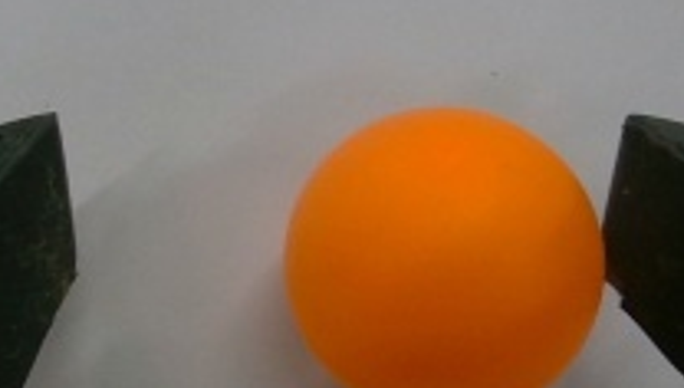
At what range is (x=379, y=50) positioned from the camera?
126mm

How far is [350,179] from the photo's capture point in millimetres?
82

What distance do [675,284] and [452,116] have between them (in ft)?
0.109

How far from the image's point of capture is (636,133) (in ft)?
0.311

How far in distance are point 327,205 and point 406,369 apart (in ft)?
0.068

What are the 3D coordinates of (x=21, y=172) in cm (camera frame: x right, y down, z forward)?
(-3.6, -0.2, 7.8)

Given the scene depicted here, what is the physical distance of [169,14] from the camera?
12.1 cm

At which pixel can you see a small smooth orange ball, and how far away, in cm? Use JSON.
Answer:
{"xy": [445, 264], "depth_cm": 7.8}

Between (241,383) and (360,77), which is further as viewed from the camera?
(360,77)

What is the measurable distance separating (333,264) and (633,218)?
0.041m

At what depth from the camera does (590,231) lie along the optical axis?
0.286 feet

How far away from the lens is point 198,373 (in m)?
0.102

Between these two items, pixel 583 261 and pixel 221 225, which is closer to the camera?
pixel 583 261

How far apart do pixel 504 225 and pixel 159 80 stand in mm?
65

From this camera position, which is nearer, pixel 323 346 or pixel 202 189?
pixel 323 346

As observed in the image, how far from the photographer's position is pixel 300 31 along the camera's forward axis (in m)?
0.124

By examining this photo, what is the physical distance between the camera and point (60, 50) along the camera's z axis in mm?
115

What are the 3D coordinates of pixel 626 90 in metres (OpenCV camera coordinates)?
(0.051, -0.018, 0.132)
